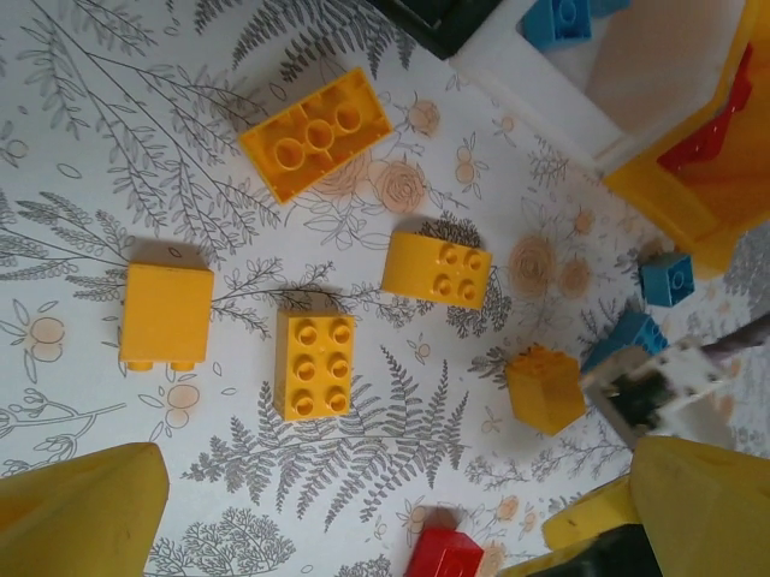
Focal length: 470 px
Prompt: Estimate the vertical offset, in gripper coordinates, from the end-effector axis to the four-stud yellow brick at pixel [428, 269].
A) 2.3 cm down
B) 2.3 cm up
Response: A

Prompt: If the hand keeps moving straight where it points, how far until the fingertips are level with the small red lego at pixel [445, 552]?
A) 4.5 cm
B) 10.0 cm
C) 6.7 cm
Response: B

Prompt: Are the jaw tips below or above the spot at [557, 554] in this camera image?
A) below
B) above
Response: B

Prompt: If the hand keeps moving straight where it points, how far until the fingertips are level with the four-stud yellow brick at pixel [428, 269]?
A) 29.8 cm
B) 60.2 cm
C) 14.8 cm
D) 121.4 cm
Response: C

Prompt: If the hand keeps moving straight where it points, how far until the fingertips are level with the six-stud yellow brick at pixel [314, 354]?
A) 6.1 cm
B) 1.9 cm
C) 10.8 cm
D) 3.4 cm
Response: C

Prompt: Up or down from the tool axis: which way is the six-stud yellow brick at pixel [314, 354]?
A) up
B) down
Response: B

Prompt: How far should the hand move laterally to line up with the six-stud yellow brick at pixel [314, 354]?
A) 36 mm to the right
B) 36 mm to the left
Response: B

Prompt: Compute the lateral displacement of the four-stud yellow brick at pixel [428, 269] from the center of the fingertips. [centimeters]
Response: 1.8 cm to the right

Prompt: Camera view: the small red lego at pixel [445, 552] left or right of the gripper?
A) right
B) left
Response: A

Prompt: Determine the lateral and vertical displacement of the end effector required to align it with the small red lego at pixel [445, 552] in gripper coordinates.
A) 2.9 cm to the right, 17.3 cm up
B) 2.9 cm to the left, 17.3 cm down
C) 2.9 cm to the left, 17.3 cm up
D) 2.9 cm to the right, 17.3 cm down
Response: D

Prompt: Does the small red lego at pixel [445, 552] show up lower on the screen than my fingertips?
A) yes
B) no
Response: A

